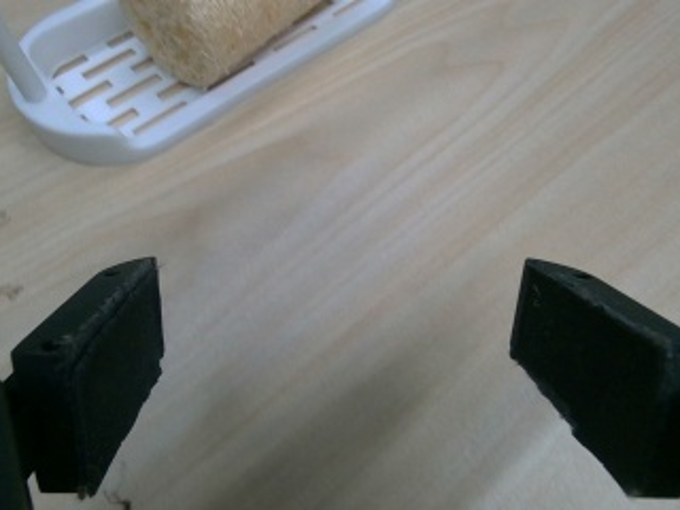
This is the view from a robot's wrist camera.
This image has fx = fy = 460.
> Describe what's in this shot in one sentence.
Two black gripper fingers are open over a light wood-grain surface, with a tan fibrous loofah-like item on a white slotted tray at the top left.
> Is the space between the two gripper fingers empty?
Yes, nothing is being held between the fingers.
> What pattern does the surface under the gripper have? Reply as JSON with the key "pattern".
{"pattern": "wood grain"}
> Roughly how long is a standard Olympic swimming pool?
An Olympic swimming pool is 50 metres long.
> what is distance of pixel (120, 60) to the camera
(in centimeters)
About 17.0 centimetres
